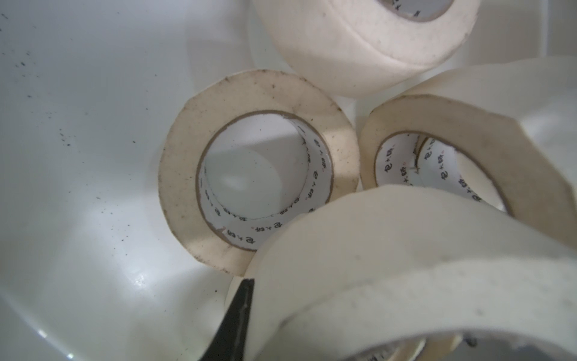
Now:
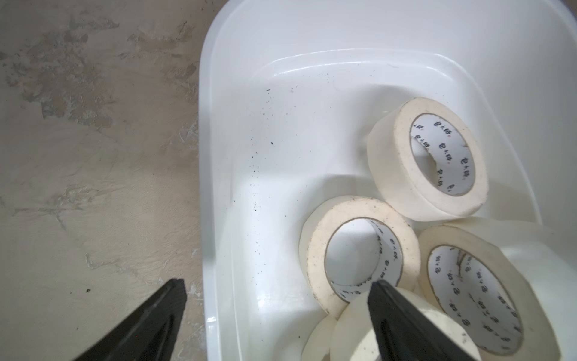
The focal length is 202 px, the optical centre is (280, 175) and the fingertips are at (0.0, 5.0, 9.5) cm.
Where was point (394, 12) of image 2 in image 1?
out of view
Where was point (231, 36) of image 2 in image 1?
out of view
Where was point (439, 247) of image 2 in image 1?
[393, 136]
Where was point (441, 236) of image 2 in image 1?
[397, 117]
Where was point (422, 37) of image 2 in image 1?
out of view
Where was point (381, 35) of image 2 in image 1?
out of view
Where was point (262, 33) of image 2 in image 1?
out of view
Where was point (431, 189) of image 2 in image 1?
[372, 9]
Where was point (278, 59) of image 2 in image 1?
out of view
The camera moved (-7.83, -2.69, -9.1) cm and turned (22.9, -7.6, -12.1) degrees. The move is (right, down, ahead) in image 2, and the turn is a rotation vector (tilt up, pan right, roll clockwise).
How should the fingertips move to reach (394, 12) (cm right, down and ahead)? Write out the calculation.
Same point in image 1: out of view, so can't triangulate
Estimated depth: about 18.1 cm
Right of the camera: about 10.3 cm
Down from the camera: about -13.7 cm
Offset = (right, down, depth) - fingertips = (10.3, -13.7, 18.1) - (0.0, 5.0, 9.5) = (10.3, -18.7, 8.6) cm
Between the fingers? no
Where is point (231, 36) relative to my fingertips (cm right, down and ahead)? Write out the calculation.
Same point in image 1: out of view, so can't triangulate
Estimated depth: about 15.3 cm
Right of the camera: about -3.7 cm
Down from the camera: about -9.8 cm
Offset = (right, down, depth) - fingertips = (-3.7, -9.8, 15.3) - (0.0, 5.0, 9.5) = (-3.7, -14.8, 5.8) cm
Between the fingers? no
